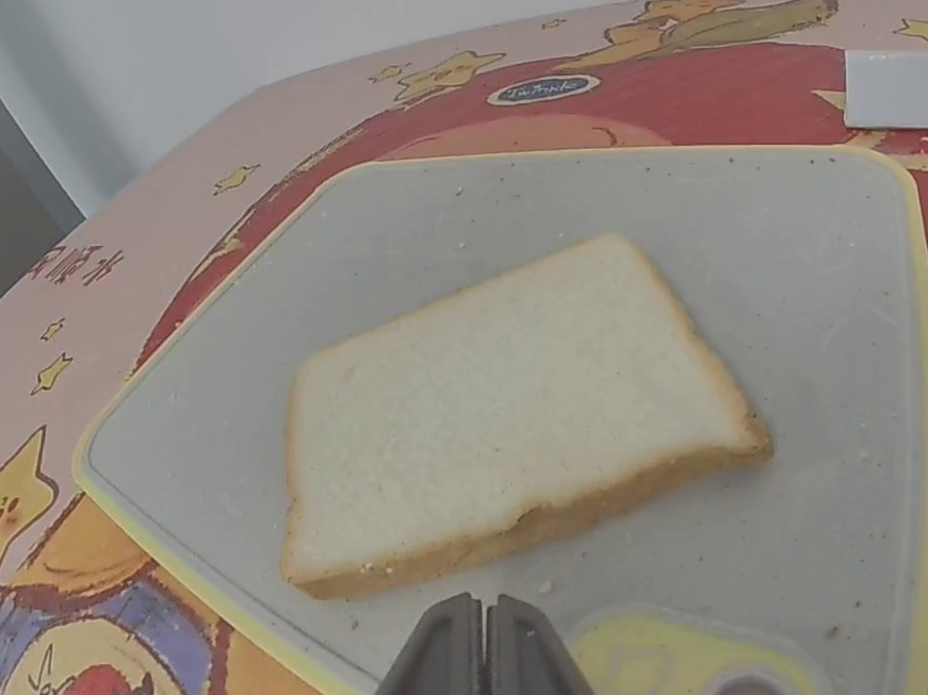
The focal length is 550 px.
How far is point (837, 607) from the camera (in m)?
0.07
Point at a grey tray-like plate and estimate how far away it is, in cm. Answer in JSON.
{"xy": [792, 576], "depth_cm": 8.0}
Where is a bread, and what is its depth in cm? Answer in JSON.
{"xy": [557, 394], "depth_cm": 11.2}
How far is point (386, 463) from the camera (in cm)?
11.3
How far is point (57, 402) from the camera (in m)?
0.21
